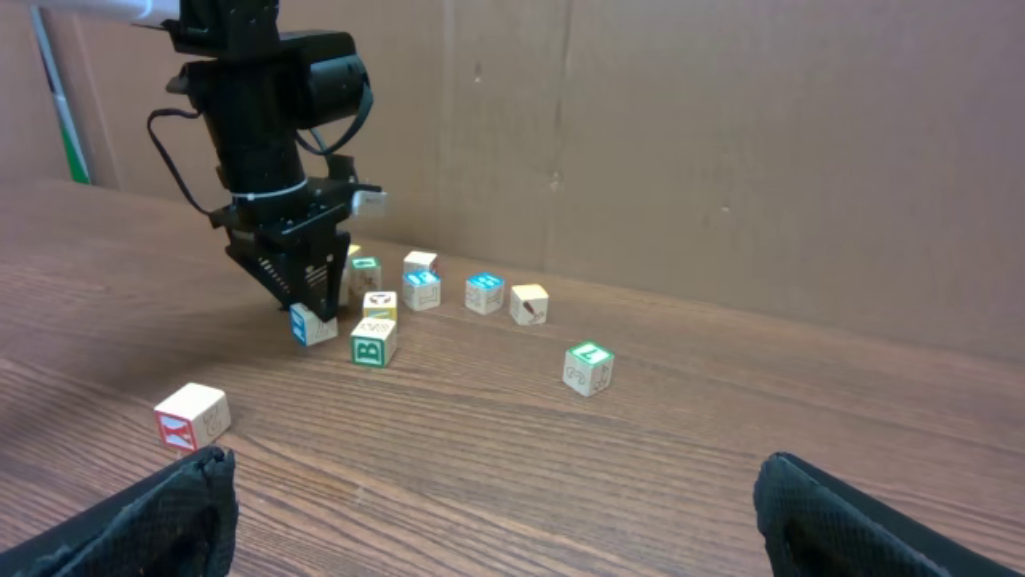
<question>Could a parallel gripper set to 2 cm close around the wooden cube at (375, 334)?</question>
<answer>No.</answer>
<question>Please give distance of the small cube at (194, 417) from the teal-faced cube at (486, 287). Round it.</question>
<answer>28 cm.</answer>
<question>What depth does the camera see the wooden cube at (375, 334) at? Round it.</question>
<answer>44 cm.</answer>
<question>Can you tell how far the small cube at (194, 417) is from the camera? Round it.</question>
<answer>33 cm.</answer>
